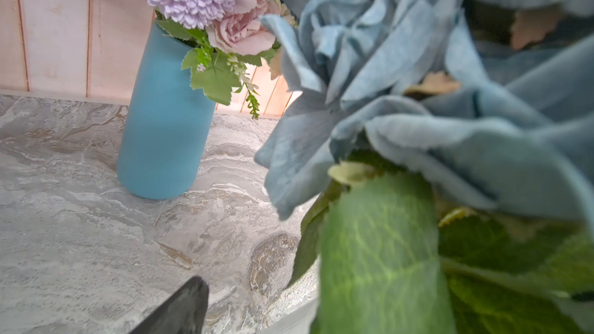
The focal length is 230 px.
### What is the remaining forward travel for the fingers to reach the blue container at pixel (170,114)? [mm] Digits only.
194

### the move, not forward, that aims the claw at the blue container at pixel (170,114)? [mm] Digits only. Positive means right and down.
-166, -5

